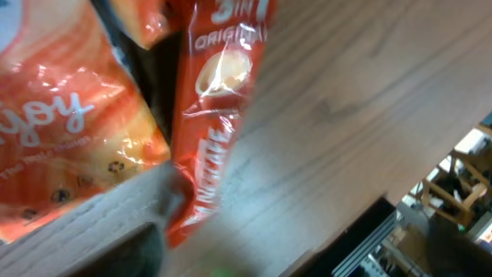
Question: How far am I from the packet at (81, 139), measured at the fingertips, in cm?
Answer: about 6.7 cm

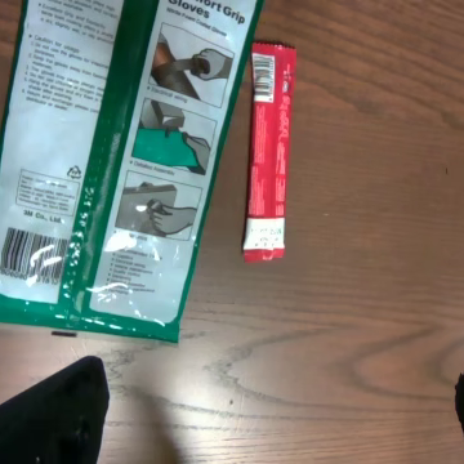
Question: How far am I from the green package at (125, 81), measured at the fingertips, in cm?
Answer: about 22.9 cm

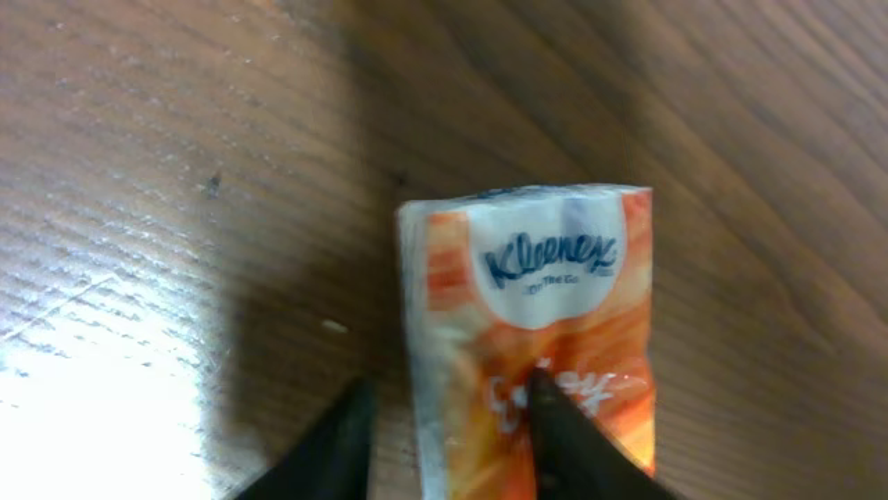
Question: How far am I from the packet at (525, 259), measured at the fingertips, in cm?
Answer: about 3.8 cm

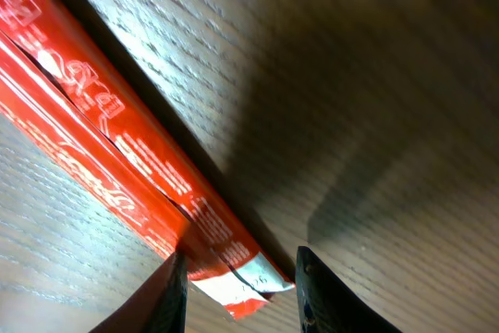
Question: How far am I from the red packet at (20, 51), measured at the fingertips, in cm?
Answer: about 8.0 cm

